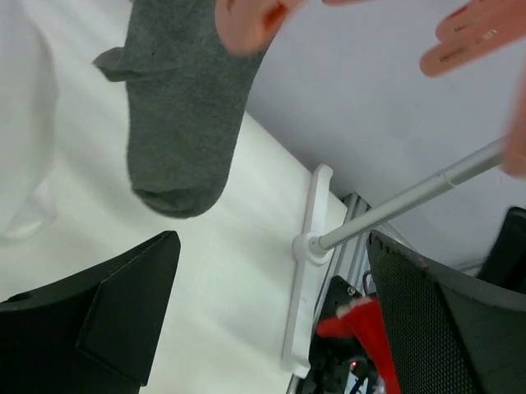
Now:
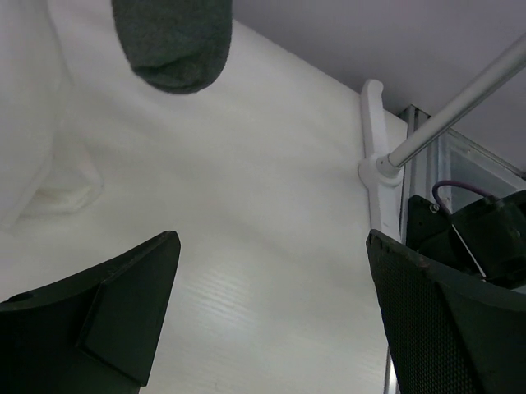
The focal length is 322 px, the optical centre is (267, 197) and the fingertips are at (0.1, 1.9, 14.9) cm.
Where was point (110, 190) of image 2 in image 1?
[61, 222]
